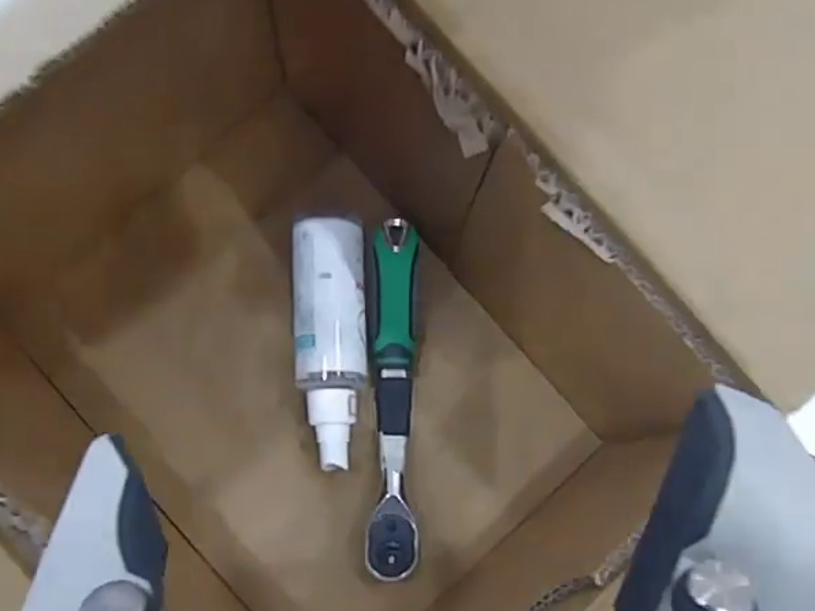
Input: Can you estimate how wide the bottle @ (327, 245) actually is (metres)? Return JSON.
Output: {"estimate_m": 0.037}
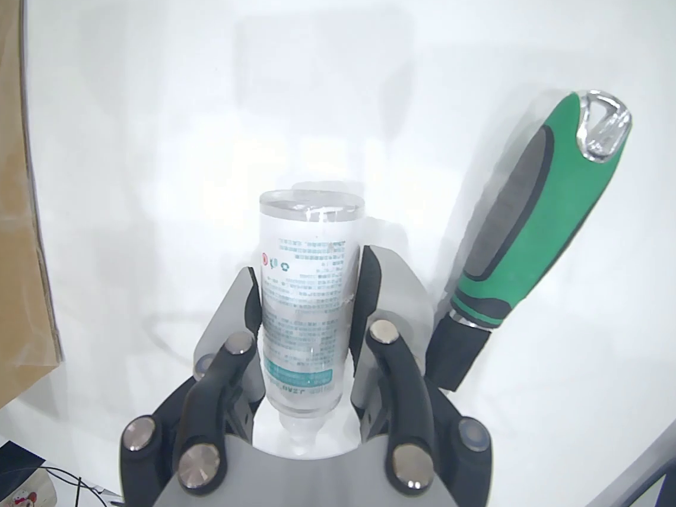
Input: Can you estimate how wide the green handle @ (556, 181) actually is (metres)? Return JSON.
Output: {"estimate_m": 0.026}
